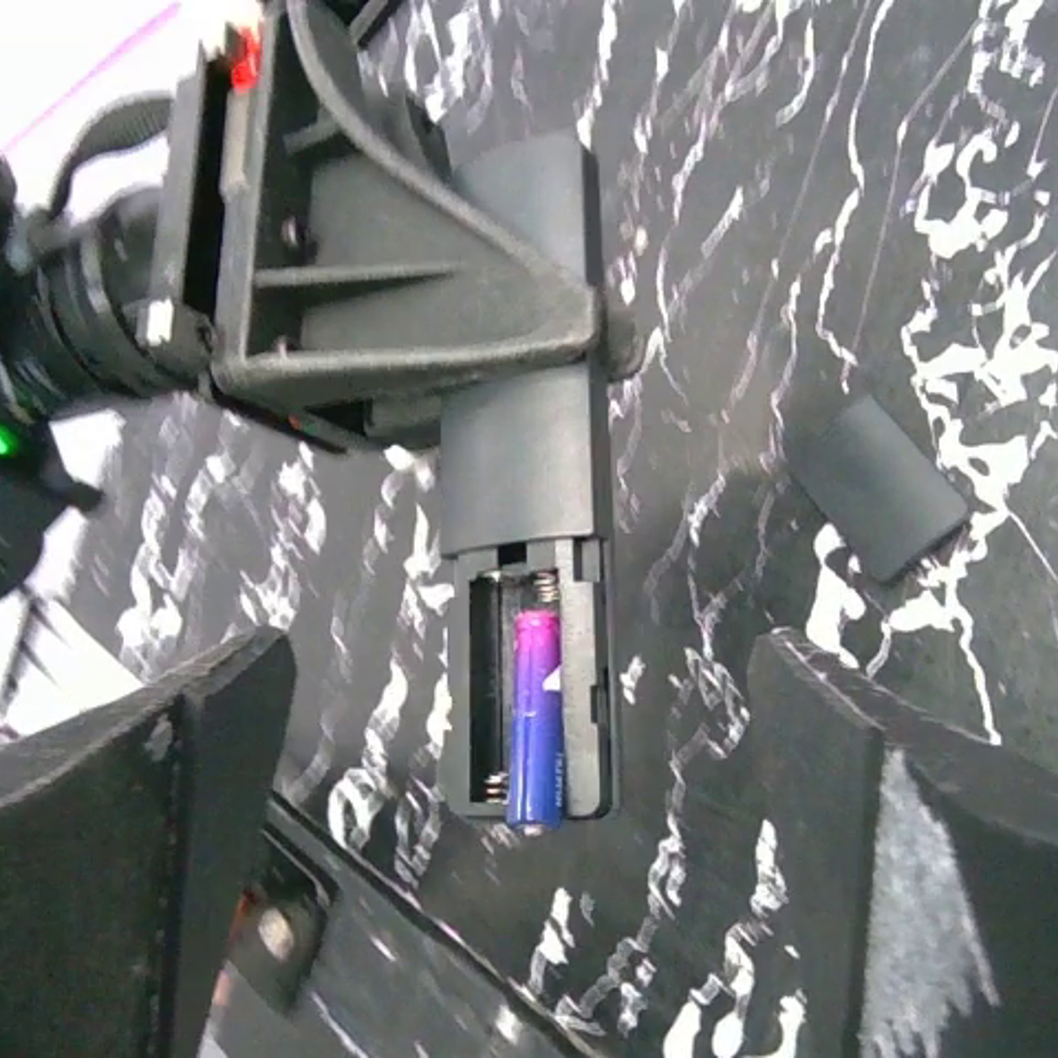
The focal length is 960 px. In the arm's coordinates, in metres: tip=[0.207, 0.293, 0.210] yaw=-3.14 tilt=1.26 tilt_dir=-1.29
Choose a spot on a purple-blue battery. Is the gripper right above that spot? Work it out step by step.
Purple-blue battery: at (534, 761)
Where the gripper would land: (949, 727)
Gap right in the picture ~ -0.021 m
Gap up in the picture ~ -0.015 m
Picture right, in the arm's axes = (cos(yaw), sin(yaw)) = (cos(-3.14), sin(-3.14)) = (-1.000, -0.002)
Picture up, in the arm's axes = (-sin(yaw), cos(yaw)) = (0.002, -1.000)
Move = gap right * picture right + gap up * picture up = -0.021 * (-1.000, -0.002) + (-0.015) * (0.002, -1.000) = (0.021, 0.015) m
Target = tip + move = (0.207, 0.293) + (0.021, 0.015) = (0.228, 0.308) m
Distance to move = sqrt(0.021**2 + 0.015**2) = 0.026 m
Lined up (within 0.02 m)? 0.026 >= 0.02, so no
